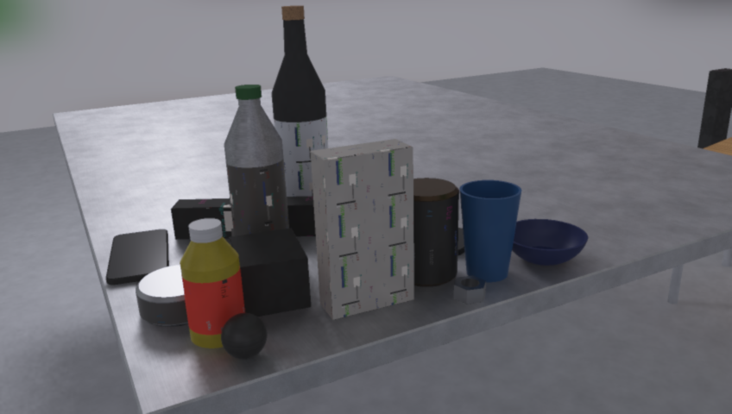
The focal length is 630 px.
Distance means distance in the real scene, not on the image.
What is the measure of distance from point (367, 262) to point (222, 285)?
0.149m

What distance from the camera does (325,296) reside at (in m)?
0.665

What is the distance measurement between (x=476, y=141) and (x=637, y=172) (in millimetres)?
349

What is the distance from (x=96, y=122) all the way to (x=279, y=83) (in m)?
0.976

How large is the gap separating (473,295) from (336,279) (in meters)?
0.152

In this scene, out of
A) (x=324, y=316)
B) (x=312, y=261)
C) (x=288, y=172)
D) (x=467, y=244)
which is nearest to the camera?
(x=324, y=316)

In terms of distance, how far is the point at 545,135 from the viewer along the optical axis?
1.360 meters

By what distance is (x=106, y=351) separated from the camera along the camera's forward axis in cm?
177.0

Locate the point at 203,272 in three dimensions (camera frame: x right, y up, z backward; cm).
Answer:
(-15.1, -6.1, -58.6)

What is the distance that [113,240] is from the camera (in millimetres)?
861

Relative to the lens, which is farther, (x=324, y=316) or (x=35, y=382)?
(x=35, y=382)

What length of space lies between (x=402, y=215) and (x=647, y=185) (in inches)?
22.34

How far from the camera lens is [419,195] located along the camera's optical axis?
0.686 metres

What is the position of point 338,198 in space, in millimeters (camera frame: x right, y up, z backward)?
(-27, 8, -616)

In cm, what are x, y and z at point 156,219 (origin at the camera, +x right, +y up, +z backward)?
(-31.7, -1.9, -95.4)

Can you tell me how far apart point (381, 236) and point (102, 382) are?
4.195 ft

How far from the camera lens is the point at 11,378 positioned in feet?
5.457

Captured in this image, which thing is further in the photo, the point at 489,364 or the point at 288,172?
the point at 489,364

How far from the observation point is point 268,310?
0.670 m

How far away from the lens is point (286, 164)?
0.893 m

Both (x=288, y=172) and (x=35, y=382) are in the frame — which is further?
(x=35, y=382)

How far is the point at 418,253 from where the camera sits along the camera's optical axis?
704mm

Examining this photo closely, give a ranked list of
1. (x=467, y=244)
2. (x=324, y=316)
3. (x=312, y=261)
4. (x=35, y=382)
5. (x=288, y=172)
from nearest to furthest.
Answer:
(x=324, y=316), (x=467, y=244), (x=312, y=261), (x=288, y=172), (x=35, y=382)
